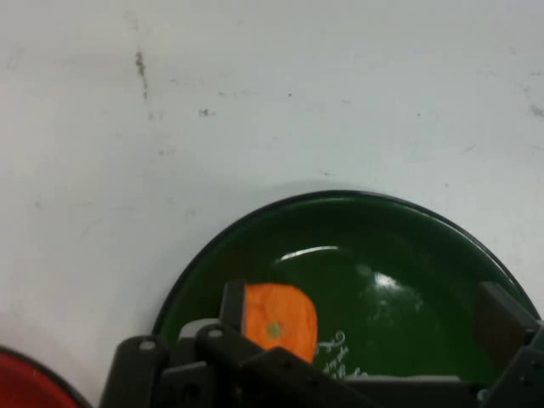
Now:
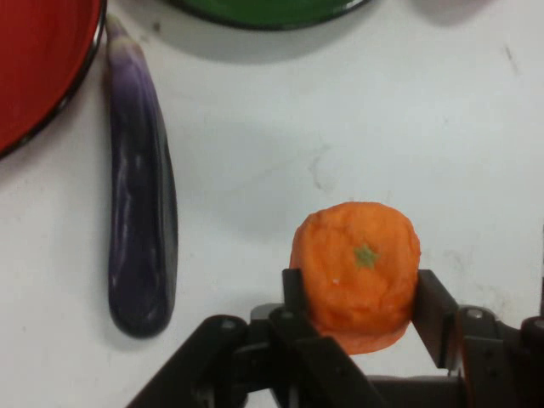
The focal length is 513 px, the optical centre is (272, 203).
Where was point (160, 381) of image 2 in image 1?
on the gripper
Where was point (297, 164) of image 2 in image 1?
out of view
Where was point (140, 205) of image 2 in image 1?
out of view
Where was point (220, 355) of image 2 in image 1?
on the gripper
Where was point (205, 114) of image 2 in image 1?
out of view
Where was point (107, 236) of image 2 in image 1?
out of view
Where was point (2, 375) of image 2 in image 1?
out of view
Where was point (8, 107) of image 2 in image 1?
out of view
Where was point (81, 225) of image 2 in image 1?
out of view
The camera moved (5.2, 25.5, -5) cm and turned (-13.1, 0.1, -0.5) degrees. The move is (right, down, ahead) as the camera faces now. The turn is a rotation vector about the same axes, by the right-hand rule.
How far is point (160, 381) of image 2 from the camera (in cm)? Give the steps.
Match in image 1: it moves with the camera, so can't triangulate
Depth ≈ 10.6 cm
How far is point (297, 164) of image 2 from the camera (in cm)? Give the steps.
Match in image 1: out of view, so can't triangulate
Depth ≈ 34.7 cm
